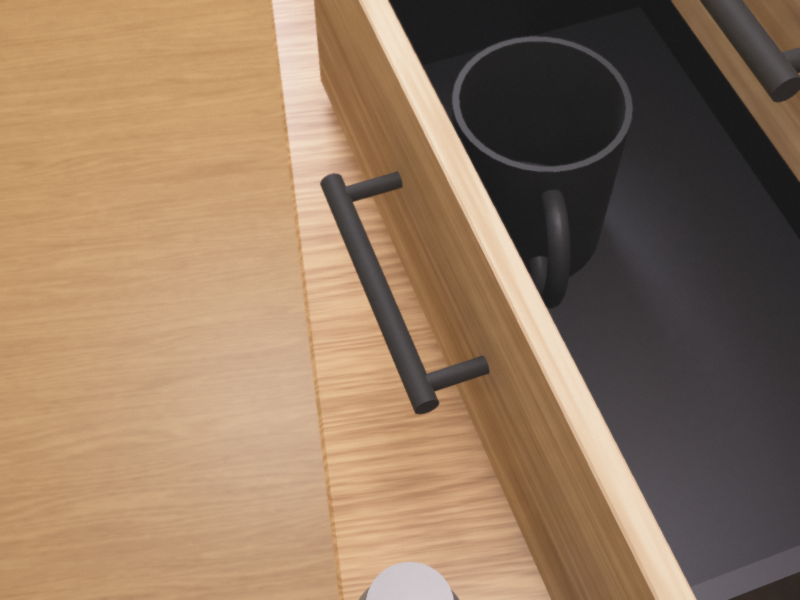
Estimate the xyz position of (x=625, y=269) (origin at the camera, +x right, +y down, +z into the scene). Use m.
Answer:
(0.115, -0.015, 0.557)

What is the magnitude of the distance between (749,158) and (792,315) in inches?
3.80

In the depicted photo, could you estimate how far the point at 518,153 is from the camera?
58.3 centimetres

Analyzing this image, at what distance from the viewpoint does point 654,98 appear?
61.8cm

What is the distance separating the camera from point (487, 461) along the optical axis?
514 millimetres

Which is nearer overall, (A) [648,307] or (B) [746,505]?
(B) [746,505]

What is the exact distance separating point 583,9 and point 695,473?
0.946ft

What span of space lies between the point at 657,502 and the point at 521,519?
0.06 meters

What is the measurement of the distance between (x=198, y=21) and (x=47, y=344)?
2.125 ft

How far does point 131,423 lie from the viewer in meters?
1.46

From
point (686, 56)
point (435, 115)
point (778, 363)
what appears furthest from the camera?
point (686, 56)

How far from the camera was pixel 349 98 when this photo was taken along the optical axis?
56.2cm

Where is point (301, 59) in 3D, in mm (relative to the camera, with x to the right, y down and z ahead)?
(-58, -143, 650)

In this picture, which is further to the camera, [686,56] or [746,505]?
[686,56]

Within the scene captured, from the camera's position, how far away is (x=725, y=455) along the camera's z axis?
0.50 m

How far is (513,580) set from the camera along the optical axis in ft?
1.59

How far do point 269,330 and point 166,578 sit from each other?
0.37 m

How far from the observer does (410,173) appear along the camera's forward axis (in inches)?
19.00

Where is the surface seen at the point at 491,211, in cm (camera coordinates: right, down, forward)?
(3.5, -3.4, 41.7)

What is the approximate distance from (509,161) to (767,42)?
14.6 centimetres

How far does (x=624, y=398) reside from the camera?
51.8 cm

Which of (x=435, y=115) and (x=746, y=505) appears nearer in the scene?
(x=435, y=115)

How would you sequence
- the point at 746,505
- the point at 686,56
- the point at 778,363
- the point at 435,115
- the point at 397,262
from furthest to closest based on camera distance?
the point at 686,56, the point at 397,262, the point at 778,363, the point at 746,505, the point at 435,115
